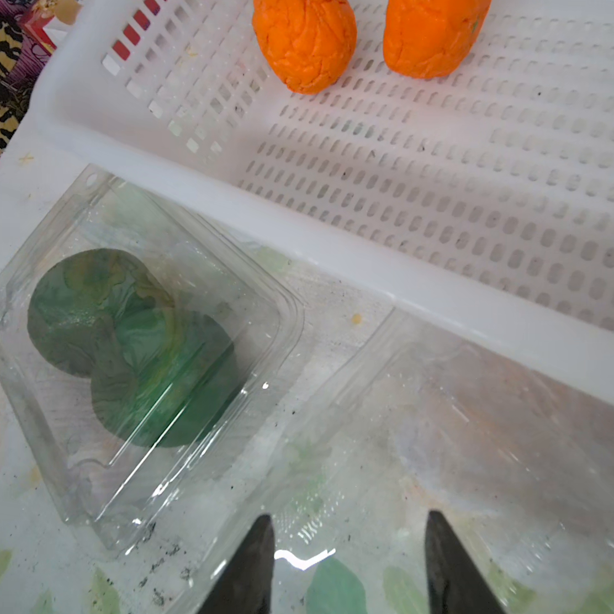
claw tip to the green fruit at (158, 405) distance - 119 mm.
gripper line-up move for the orange fruit at (302, 11) - Left by 29 mm, up by 142 mm.
